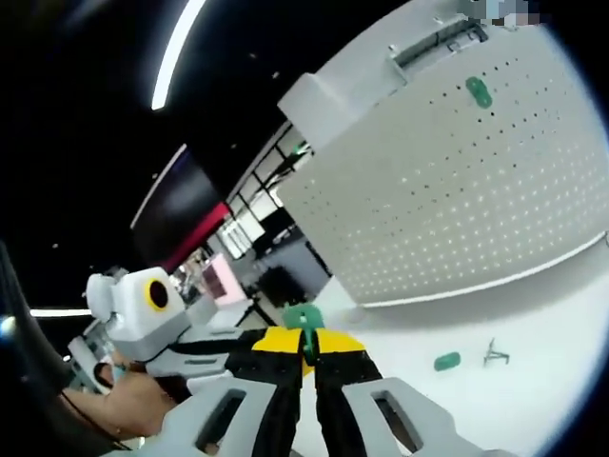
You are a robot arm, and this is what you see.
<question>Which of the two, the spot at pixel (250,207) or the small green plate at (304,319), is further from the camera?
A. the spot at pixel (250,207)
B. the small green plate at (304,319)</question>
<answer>A. the spot at pixel (250,207)</answer>
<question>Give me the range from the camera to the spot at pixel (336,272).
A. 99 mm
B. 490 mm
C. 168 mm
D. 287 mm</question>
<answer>B. 490 mm</answer>
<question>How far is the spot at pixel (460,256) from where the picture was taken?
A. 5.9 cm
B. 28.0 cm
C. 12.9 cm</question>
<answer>B. 28.0 cm</answer>
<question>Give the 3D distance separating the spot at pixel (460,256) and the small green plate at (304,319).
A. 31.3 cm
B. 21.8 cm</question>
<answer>A. 31.3 cm</answer>
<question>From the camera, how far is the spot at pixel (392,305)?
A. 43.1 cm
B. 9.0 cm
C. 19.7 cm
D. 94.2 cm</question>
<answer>A. 43.1 cm</answer>
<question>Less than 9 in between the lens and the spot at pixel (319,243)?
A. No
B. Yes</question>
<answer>A. No</answer>
